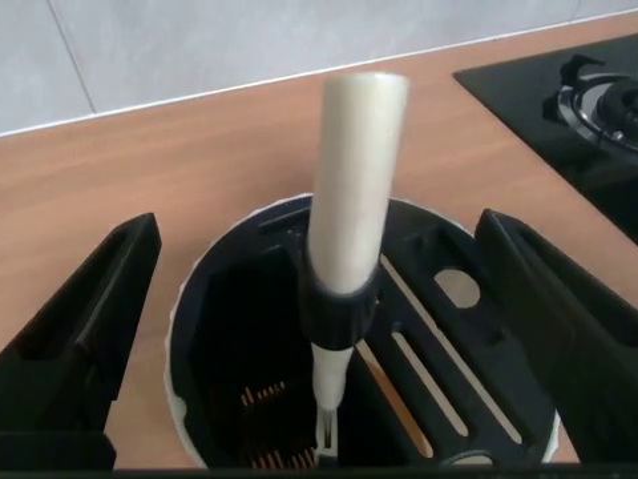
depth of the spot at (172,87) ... 57.5 cm
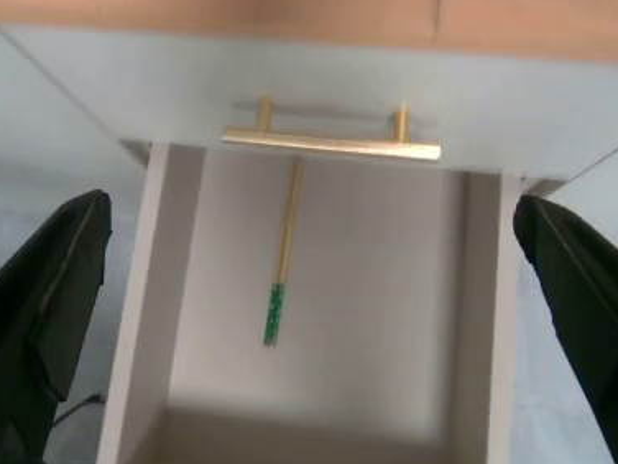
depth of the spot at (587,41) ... 23.6 cm
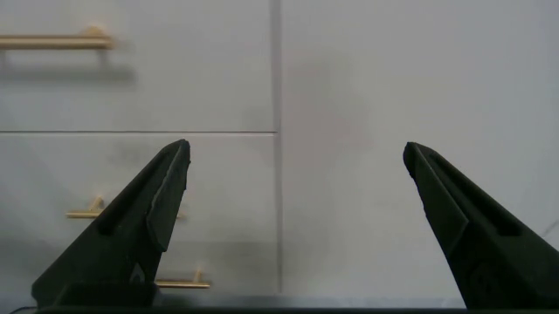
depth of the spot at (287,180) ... 36.2 cm
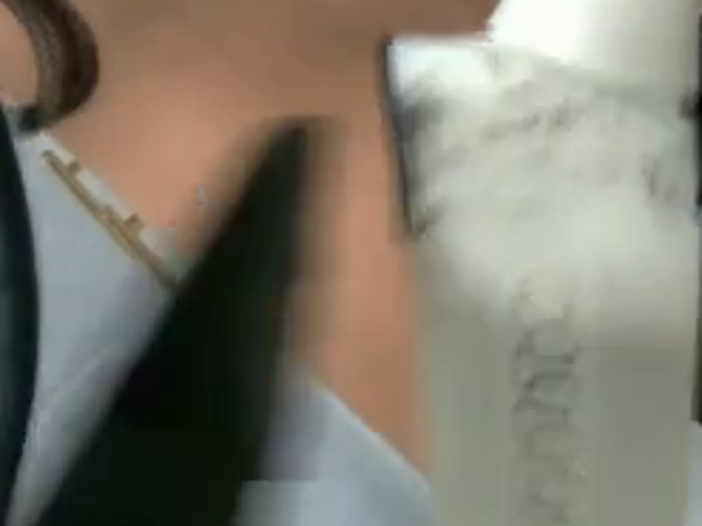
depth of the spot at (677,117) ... 13.6 cm
